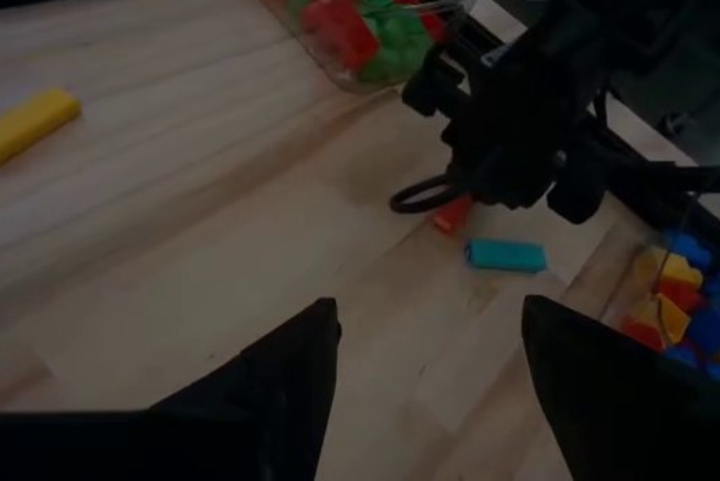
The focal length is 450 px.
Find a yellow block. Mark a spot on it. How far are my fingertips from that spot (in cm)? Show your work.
Where the fingertips would meet: at (435, 314), depth ≈ 11.0 cm
Yellow block: at (0, 141), depth ≈ 31.4 cm
Forward = object depth - fingertip depth = 31.4 - 11.0 = 20.4 cm
Right of the fingertips ≈ -29.0 cm
Down from the fingertips ≈ -8.7 cm
Distance = √(forward² + right² + down²) = √(20.4² + (-29.0)² + (-8.7)²) = 36.5 cm
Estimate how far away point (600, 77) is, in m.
0.26
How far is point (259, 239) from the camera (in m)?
0.35
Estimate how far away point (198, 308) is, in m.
0.31
